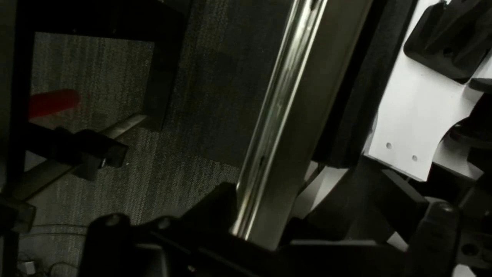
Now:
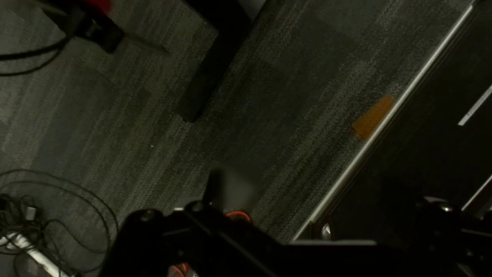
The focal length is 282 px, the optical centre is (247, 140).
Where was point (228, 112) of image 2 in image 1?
[190, 108]
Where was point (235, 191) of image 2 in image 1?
[222, 176]
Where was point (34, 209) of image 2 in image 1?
[31, 262]
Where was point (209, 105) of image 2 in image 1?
[170, 108]
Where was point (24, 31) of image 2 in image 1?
out of view
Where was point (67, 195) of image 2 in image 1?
[60, 237]
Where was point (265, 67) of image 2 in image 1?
[212, 54]
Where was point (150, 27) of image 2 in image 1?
[76, 46]
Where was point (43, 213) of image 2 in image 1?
[42, 262]
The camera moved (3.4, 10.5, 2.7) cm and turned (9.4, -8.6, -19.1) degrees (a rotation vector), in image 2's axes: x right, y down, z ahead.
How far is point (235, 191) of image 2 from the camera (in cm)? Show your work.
In image 1: (222, 176)
Lens distortion: small
With the camera's turn undone = (222, 176) rotated by (-9.4, 8.6, 19.1) degrees = (245, 220)
Shift in y = 220 - 191 = 29 px
Pixels from centre = 220 - 140 = 80 px
Depth = (focal length × move down - pixels from centre × move ahead) / shift = (282 × 10.5 - 80 × 2.7) / 29 = (2961 - 216) / 29 = 2745 / 29 = 94.7 cm
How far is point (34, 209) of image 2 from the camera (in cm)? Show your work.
In image 1: (31, 262)
Lens distortion: small
With the camera's turn undone = (31, 262) rotated by (-9.4, 8.6, 19.1) degrees = (48, 234)
Shift in y = 234 - 209 = 25 px
Pixels from centre = 234 - 140 = 94 px
Depth = (focal length × move down - pixels from centre × move ahead) / shift = (282 × 10.5 - 94 × 2.7) / 25 = (2961 - 253.8) / 25 = 2707.2 / 25 = 108.3 cm
